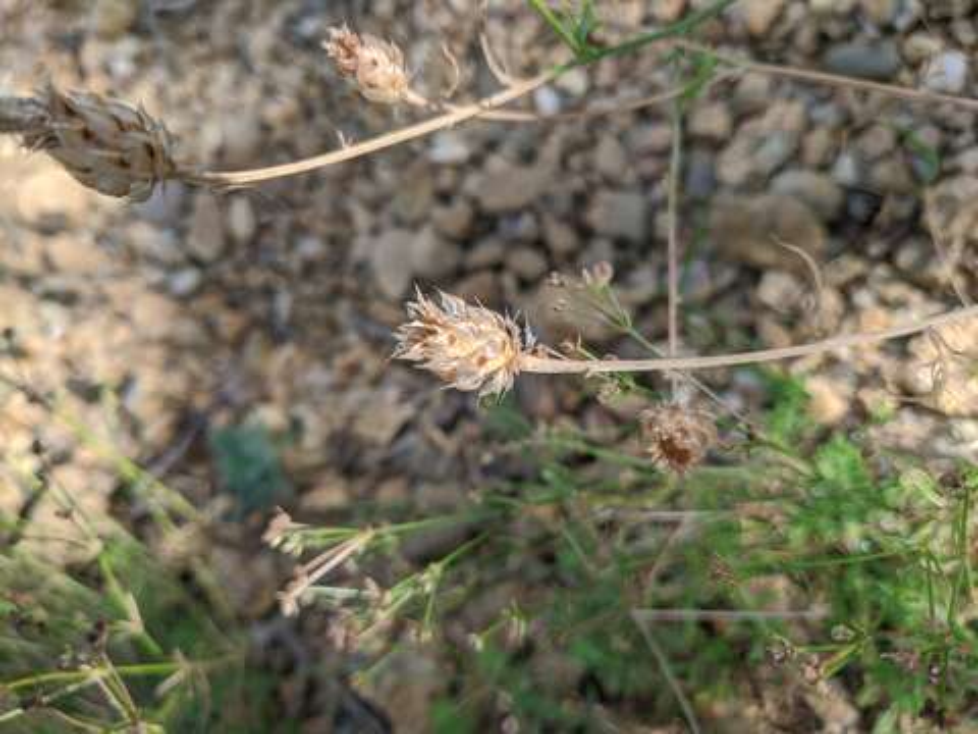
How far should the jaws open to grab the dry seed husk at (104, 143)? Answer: 9 mm
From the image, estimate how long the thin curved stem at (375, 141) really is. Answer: 47 mm
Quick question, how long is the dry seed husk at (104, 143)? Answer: 16 mm
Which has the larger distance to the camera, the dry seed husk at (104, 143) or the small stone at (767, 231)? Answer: the small stone
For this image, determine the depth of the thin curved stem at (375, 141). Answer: 166 mm
